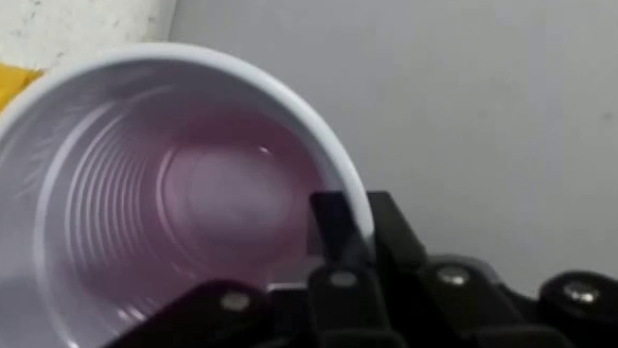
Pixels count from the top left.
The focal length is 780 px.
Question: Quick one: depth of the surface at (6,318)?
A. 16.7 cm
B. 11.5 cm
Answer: A

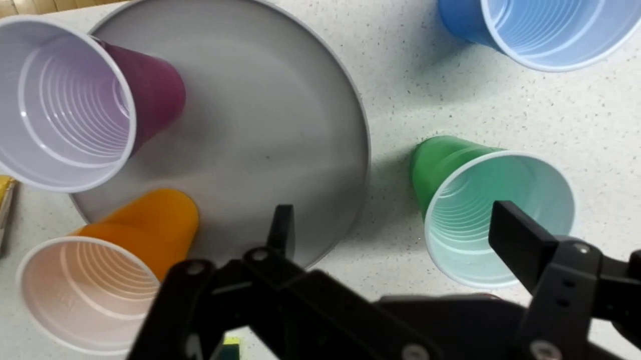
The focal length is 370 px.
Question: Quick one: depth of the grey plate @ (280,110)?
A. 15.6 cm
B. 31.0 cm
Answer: B

